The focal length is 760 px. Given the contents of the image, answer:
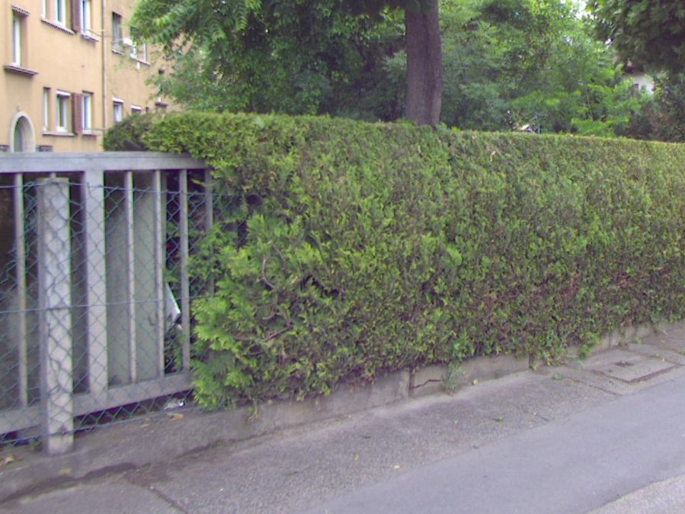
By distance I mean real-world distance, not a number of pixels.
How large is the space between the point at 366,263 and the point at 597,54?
11.3 metres

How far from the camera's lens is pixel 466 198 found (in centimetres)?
456

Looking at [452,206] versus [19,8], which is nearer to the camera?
[452,206]

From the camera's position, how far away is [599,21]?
8.05 meters

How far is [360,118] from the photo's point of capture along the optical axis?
454 centimetres

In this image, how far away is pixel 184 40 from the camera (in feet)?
39.6

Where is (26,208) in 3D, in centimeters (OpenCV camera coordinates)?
(-130, -20, 319)

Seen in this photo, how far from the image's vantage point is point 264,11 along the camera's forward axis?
12284 mm

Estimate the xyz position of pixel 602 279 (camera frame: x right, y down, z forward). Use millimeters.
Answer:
(1955, 163, 5646)

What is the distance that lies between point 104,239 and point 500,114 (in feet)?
35.4

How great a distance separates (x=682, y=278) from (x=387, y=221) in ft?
11.9

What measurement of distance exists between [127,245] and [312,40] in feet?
32.7

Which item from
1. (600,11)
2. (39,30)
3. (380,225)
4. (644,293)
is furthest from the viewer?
(39,30)

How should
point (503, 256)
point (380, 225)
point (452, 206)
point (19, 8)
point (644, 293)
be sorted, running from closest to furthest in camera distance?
point (380, 225) → point (452, 206) → point (503, 256) → point (644, 293) → point (19, 8)

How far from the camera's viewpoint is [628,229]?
5.75 meters

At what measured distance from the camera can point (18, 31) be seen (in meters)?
19.0

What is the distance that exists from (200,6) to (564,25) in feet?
19.5

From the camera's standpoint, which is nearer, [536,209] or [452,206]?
[452,206]

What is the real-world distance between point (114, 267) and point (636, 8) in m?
5.63

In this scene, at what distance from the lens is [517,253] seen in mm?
4892

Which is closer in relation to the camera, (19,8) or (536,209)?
(536,209)

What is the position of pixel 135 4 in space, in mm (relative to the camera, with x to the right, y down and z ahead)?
(-3520, -4116, 12684)

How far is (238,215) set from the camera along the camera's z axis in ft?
12.4
